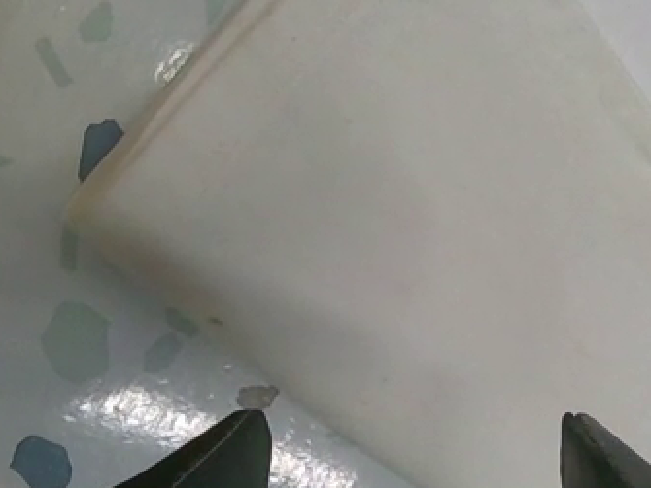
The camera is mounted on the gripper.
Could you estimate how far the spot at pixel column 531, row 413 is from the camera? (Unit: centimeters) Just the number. 24
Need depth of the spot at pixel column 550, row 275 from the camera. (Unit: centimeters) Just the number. 23
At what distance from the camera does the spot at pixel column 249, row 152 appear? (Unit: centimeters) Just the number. 19
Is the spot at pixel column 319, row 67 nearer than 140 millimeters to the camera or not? nope
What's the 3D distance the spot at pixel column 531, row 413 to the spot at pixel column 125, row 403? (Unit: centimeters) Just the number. 12
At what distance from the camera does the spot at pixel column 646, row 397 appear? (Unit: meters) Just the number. 0.25
